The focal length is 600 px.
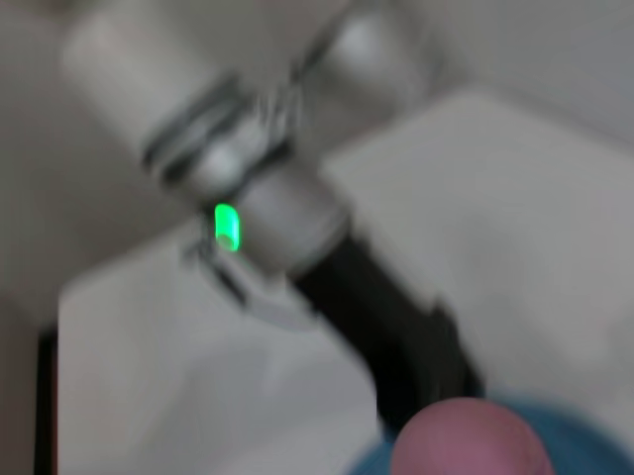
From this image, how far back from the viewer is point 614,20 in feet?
1.664

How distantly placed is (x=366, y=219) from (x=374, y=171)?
3.60 inches

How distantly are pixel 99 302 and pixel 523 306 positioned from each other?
1.596 ft

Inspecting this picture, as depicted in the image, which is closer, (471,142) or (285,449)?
(285,449)

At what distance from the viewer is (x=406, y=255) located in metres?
0.589

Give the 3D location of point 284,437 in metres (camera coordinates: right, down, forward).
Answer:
(-0.031, 0.157, 0.475)

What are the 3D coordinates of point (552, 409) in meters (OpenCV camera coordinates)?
(0.157, 0.117, 0.415)

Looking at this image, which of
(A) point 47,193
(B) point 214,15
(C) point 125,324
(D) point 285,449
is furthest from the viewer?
(A) point 47,193

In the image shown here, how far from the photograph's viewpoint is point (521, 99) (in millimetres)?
682

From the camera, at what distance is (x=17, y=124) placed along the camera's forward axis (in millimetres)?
1246

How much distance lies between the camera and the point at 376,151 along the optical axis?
75.7 centimetres

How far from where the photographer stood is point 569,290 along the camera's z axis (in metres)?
0.486

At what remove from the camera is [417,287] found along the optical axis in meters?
0.551

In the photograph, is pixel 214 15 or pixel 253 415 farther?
pixel 214 15

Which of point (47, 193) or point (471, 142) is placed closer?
point (471, 142)

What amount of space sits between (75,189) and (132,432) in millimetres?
977

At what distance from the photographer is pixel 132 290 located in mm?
718

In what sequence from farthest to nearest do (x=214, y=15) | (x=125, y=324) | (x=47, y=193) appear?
(x=47, y=193) > (x=214, y=15) > (x=125, y=324)

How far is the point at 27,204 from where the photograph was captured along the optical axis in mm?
1402

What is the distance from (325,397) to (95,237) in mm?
1161

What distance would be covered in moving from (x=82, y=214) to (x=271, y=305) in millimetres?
987

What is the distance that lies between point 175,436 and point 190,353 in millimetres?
97

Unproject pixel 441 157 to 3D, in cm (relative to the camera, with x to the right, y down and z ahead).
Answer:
(13.6, -9.4, 69.7)
